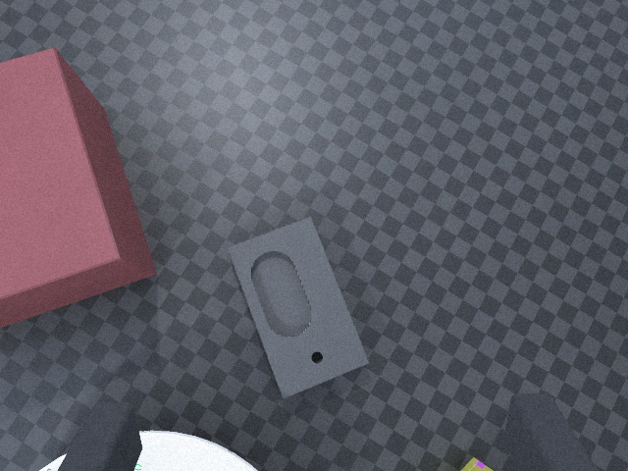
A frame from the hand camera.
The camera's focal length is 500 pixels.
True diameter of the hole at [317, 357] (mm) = 6
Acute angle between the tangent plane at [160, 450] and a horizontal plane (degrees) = 41
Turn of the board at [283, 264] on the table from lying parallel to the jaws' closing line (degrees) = 70
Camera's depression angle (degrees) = 79
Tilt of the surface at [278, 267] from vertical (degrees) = 90
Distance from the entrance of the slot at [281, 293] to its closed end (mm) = 5
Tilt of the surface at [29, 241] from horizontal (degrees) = 0
